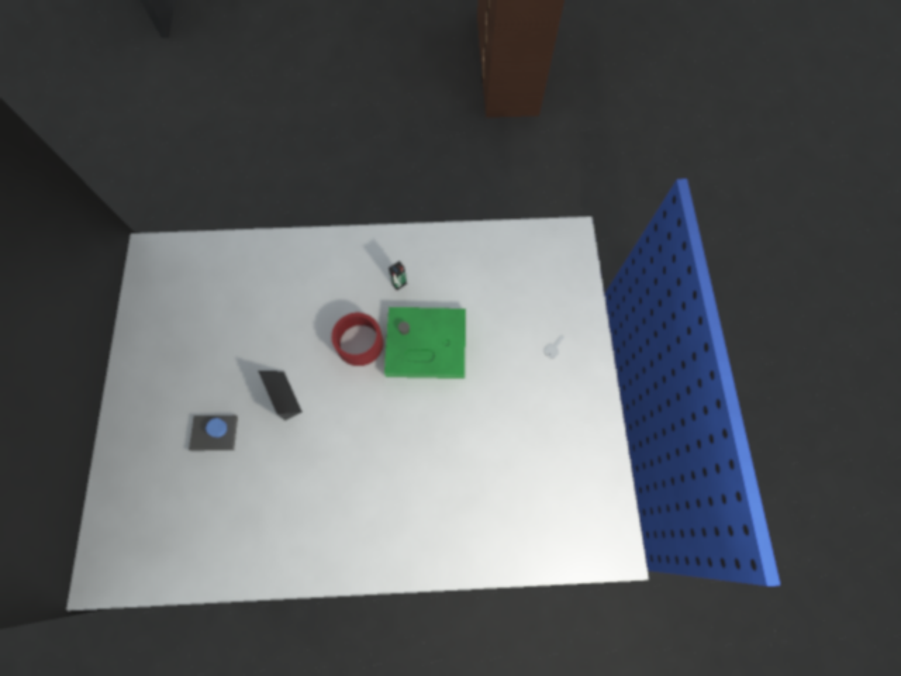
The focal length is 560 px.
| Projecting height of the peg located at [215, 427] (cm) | 1.4 |
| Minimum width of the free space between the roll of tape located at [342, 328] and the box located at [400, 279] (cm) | 8.6 |
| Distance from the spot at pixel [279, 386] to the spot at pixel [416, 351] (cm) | 26.2 |
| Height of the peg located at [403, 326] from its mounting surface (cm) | 1.6 |
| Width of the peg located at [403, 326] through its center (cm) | 2.1 |
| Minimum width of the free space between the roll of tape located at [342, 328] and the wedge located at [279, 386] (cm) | 10.5 |
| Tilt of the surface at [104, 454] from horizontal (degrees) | 0 |
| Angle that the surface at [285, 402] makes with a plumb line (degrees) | 32 |
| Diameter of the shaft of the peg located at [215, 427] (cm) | 3.2 |
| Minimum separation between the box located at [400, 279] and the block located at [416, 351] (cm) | 4.6 |
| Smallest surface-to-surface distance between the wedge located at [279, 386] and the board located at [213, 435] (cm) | 7.4 |
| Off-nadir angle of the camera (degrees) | 20 |
